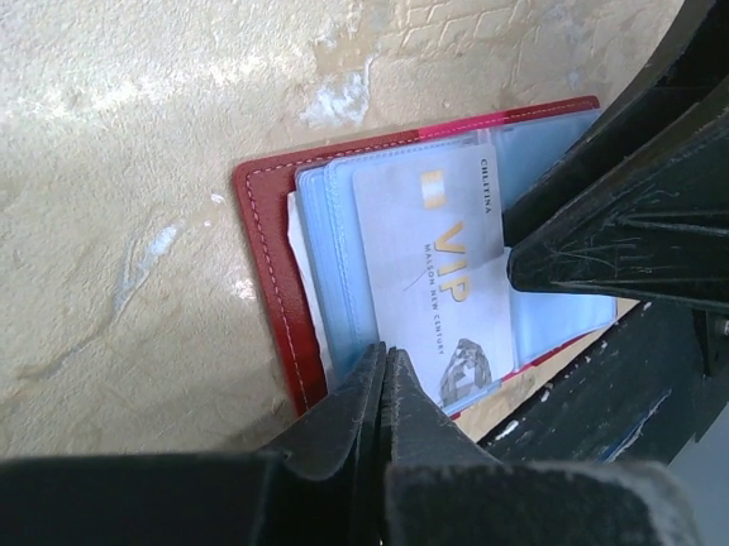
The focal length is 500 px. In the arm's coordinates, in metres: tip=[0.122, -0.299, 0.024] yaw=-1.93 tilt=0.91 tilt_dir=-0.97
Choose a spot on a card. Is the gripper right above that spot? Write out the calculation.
Card: at (428, 209)
Where the gripper would land: (364, 349)
Gap right in the image: about 0.017 m
Gap up in the image: about 0.045 m
Image right, in the arm's axes = (cos(yaw), sin(yaw)) = (cos(-1.93), sin(-1.93)) = (-0.352, -0.936)
Image up, in the arm's axes = (-sin(yaw), cos(yaw)) = (0.936, -0.352)
Move = gap right * image right + gap up * image up = 0.017 * (-0.352, -0.936) + 0.045 * (0.936, -0.352) = (0.036, -0.032) m
Target = tip + move = (0.122, -0.299) + (0.036, -0.032) = (0.158, -0.331) m
Distance to move = sqrt(0.036^2 + (-0.032)^2) = 0.048 m
Lined up (within 0.02 m)? 0.048 >= 0.02, so no
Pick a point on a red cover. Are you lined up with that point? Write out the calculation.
Red cover: at (262, 181)
Where the gripper would land: (364, 349)
Gap right in the image: about -0.032 m
Gap up in the image: about 0.052 m
Image right, in the arm's axes = (cos(yaw), sin(yaw)) = (cos(-1.93), sin(-1.93)) = (-0.352, -0.936)
Image up, in the arm's axes = (-sin(yaw), cos(yaw)) = (0.936, -0.352)
Move = gap right * image right + gap up * image up = -0.032 * (-0.352, -0.936) + 0.052 * (0.936, -0.352) = (0.060, 0.012) m
Target = tip + move = (0.122, -0.299) + (0.060, 0.012) = (0.182, -0.287) m
Distance to move = sqrt(0.060^2 + 0.012^2) = 0.061 m
Lined up (within 0.02 m)? 0.061 >= 0.02, so no
